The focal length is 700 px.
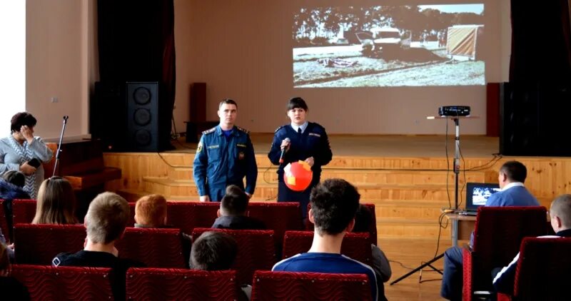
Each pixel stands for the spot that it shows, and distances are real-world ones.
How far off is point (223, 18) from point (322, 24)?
217 centimetres

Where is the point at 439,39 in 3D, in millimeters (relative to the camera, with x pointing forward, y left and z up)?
(14602, -3189, 2301)

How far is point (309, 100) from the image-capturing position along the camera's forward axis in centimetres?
1509

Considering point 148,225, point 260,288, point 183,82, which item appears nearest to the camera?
point 260,288

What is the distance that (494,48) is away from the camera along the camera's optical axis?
14.5m

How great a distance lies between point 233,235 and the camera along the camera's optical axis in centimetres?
351

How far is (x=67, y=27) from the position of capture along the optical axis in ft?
29.6

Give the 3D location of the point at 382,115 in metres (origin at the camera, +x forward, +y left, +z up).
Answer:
(14.80, -2.03, 0.73)

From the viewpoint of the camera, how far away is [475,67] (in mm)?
14516

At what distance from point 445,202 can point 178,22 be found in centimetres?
782

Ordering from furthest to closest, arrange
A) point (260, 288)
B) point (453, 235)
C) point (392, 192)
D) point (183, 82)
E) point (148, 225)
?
point (183, 82) → point (392, 192) → point (453, 235) → point (148, 225) → point (260, 288)

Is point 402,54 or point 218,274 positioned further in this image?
point 402,54

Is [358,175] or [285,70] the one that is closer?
[358,175]

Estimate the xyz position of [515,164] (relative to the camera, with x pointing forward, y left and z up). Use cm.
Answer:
(453, -148, -9)

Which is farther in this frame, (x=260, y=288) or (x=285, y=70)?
(x=285, y=70)

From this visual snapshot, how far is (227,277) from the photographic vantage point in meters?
2.40

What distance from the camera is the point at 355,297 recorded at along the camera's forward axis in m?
2.31

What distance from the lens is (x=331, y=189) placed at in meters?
2.46

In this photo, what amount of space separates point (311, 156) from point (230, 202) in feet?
5.78

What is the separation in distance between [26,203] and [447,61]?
449 inches

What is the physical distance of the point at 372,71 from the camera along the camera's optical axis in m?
14.8

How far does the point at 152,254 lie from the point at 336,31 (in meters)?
11.9

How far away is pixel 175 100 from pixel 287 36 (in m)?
2.98
